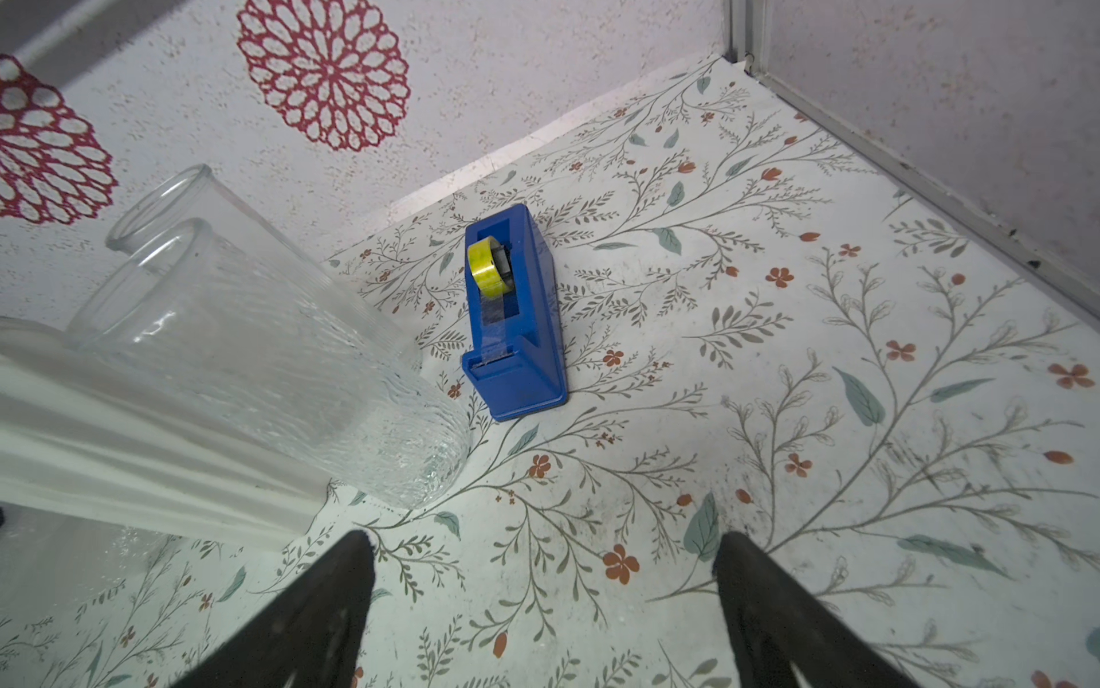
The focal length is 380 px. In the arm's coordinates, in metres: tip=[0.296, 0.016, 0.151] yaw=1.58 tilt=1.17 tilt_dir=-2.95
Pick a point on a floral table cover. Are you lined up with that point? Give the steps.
Floral table cover: pixel (831, 385)
Spot straight below the gripper: (656, 613)
Gap right in the image ≈ 0.117 m
Gap up in the image ≈ 0.100 m
Image right, in the arm's axes = (cos(yaw), sin(yaw)) = (cos(1.58), sin(1.58)) = (-0.009, 1.000)
Image up, in the arm's axes = (-sin(yaw), cos(yaw)) = (-1.000, -0.009)
Move = gap right × image right + gap up × image up = 0.117 × (-0.009, 1.000) + 0.100 × (-1.000, -0.009) = (-0.101, 0.116) m
Target = tip + move = (0.296, 0.016) + (-0.101, 0.116) = (0.195, 0.132) m
Distance to move = √((-0.101)² + 0.116²) = 0.154 m
Lined up (within 0.02 m)? 0.154 ≥ 0.02, so no
